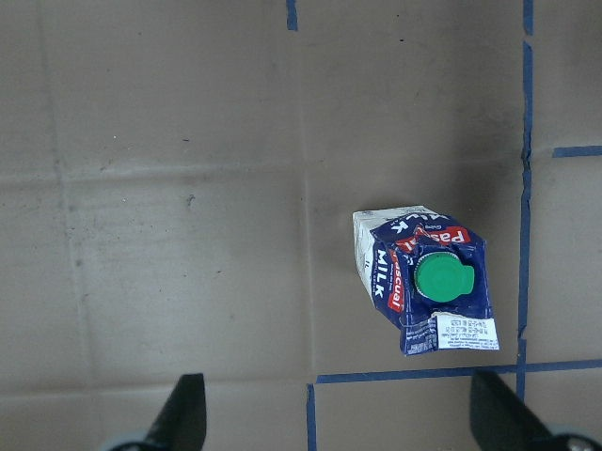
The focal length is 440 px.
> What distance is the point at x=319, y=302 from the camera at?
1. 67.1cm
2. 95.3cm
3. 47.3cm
3
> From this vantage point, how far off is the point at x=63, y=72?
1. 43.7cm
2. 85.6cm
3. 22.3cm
1
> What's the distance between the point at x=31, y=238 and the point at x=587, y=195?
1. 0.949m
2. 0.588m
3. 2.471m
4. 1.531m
2
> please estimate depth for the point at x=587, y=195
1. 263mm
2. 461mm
2
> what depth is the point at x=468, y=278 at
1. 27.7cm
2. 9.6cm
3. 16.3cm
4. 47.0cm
1
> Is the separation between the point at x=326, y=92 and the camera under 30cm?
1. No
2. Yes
1
